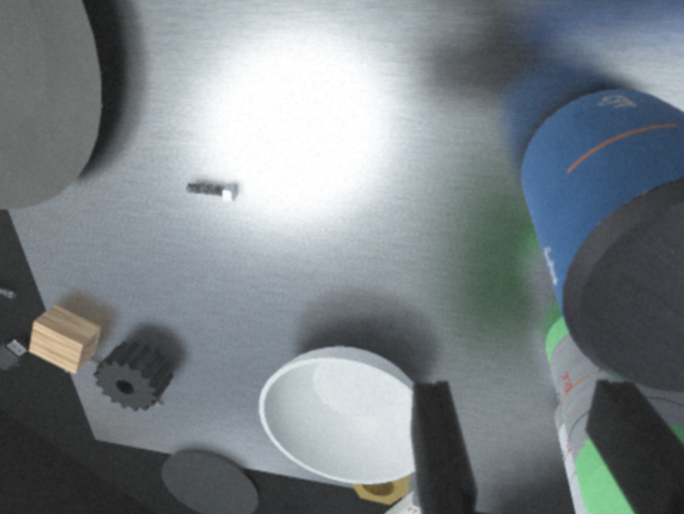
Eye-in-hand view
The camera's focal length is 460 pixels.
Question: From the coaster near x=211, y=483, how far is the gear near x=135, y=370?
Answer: roughly 14.9 cm

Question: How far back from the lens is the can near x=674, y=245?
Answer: roughly 11.3 cm

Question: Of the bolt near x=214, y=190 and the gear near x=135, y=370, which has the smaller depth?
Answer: the bolt

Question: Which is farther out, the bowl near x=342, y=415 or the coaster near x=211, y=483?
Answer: the coaster

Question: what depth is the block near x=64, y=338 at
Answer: roughly 33.3 cm

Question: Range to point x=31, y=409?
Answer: roughly 42.6 cm

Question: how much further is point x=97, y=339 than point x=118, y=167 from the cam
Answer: roughly 8.2 cm

